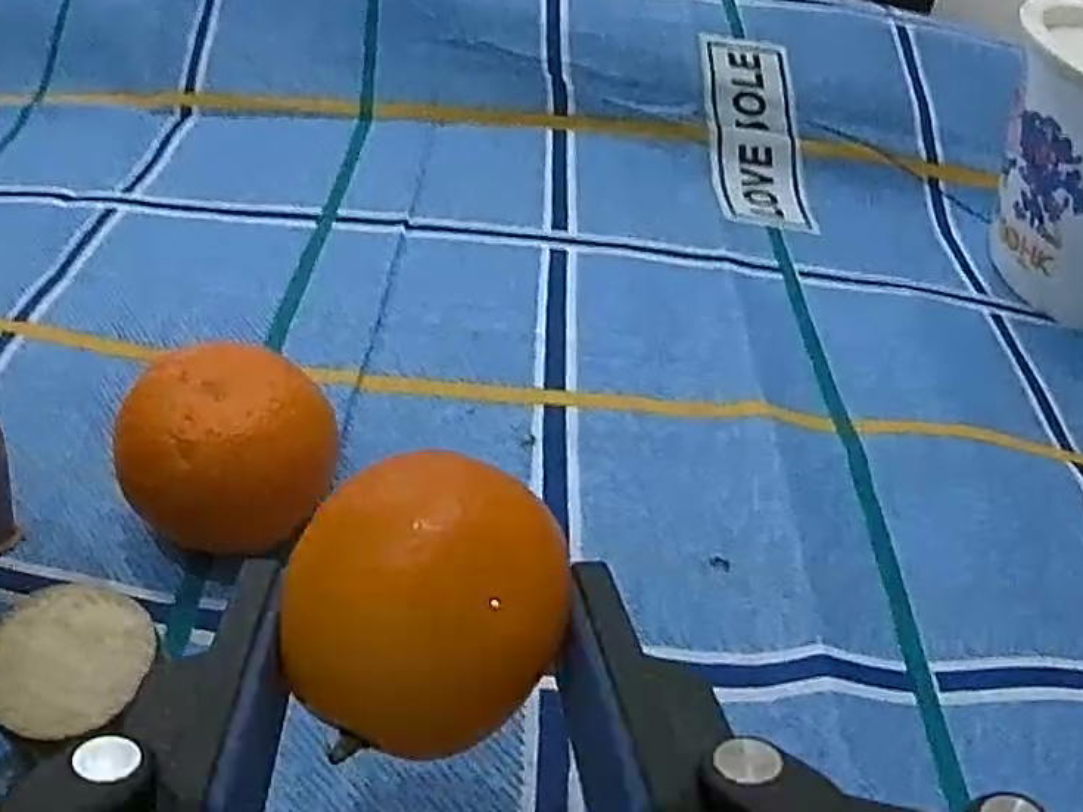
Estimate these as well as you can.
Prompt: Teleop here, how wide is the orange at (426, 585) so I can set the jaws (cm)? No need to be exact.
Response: 3 cm.

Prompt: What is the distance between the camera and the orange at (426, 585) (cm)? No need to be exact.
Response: 10 cm.

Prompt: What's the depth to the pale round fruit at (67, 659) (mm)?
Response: 135 mm.

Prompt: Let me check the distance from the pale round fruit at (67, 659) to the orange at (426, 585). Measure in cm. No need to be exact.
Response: 7 cm.

